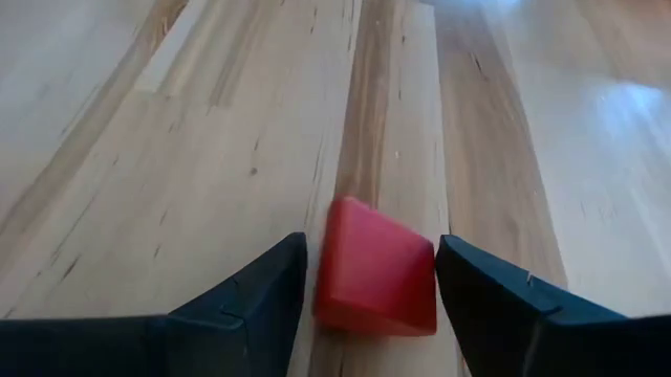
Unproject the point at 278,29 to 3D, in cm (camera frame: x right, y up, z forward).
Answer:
(-3.2, 7.9, 16.9)

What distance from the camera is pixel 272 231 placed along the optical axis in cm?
11.3

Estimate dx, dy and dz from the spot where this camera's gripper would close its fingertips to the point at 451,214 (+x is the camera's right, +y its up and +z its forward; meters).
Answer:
(0.030, 0.009, 0.019)

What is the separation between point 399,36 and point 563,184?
0.109 meters

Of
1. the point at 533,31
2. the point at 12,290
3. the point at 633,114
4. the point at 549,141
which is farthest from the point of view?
the point at 533,31

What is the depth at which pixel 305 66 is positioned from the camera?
6.22 inches

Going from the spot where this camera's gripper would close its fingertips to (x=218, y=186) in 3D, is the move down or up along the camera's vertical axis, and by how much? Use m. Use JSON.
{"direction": "up", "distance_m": 0.019}

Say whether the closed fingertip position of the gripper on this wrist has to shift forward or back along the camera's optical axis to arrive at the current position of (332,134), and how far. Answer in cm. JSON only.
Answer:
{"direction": "forward", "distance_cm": 3.0}

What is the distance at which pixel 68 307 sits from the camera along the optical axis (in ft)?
0.304

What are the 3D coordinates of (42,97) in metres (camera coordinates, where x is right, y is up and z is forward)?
(-0.112, 0.034, 0.126)

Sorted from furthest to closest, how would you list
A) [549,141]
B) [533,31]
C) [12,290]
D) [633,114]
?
[533,31]
[633,114]
[549,141]
[12,290]

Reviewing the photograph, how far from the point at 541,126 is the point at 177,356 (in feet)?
0.575

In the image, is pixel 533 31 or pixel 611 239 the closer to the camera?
pixel 611 239

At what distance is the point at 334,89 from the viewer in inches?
6.01

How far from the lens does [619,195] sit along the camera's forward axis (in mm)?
147

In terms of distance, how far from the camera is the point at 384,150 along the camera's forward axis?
0.456 ft

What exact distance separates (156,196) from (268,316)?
0.068 m

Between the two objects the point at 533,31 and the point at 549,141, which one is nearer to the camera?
the point at 549,141

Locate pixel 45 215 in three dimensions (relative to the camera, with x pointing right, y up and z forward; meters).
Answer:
(-0.092, -0.008, 0.104)

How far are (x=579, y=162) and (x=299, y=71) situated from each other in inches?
5.25

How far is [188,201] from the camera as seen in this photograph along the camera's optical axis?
0.375 ft

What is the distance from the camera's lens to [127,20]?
0.155m

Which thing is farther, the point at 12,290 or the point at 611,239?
the point at 611,239

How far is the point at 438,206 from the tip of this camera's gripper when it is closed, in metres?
0.035

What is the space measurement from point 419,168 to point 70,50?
0.152 meters

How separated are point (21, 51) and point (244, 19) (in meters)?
0.091

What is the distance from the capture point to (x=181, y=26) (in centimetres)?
15.9
